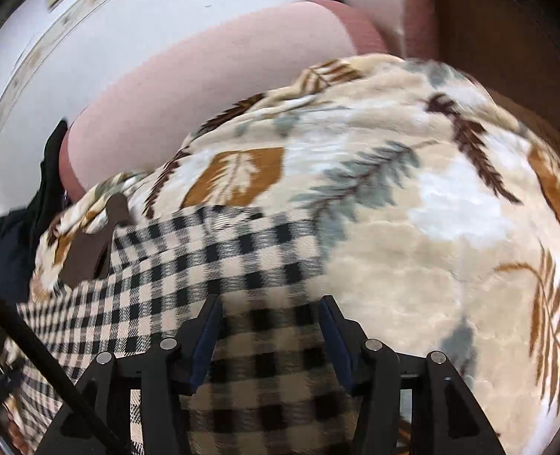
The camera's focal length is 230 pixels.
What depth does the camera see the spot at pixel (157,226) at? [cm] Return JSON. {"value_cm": 19.9}
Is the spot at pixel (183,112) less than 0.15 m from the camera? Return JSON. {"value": false}
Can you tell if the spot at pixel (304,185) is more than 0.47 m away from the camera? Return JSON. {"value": false}
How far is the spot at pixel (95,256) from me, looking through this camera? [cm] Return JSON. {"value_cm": 22.3}
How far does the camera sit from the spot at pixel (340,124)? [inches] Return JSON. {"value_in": 9.4}
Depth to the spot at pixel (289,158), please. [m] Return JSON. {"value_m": 0.233}
